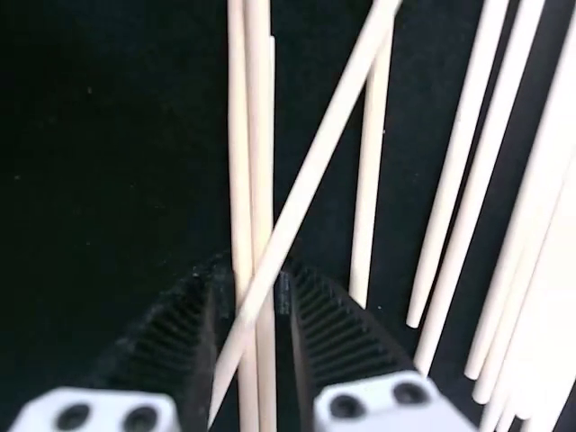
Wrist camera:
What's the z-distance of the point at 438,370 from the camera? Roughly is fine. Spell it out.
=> one hundred forty-two millimetres
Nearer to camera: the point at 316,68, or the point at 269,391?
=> the point at 316,68
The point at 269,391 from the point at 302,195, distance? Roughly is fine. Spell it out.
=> sixty-eight millimetres
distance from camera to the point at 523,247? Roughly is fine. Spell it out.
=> one hundred thirty-one millimetres
